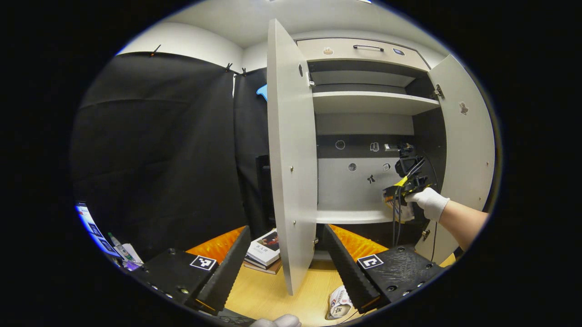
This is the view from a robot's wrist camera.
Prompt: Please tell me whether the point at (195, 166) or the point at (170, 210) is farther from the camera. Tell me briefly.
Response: The point at (195, 166), by depth.

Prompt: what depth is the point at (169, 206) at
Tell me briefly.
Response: It's about 54.5 centimeters away.

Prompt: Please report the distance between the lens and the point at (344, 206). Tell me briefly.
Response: Depth: 56.6 centimeters.

